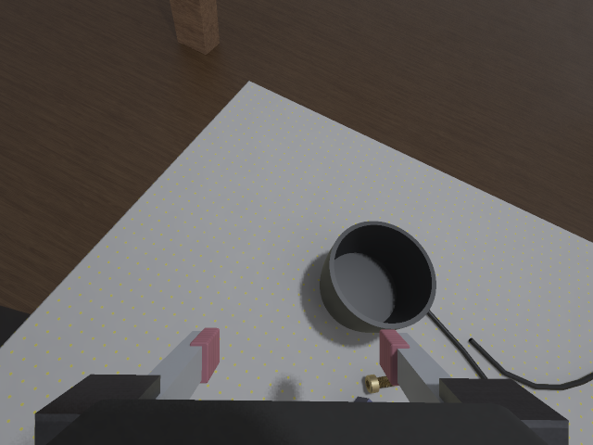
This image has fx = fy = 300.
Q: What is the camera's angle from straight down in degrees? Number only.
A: 29
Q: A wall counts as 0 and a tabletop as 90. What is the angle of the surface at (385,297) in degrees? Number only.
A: 90
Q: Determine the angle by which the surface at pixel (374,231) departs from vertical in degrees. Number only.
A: 1
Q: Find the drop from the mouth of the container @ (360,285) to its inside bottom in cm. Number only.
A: 5.0
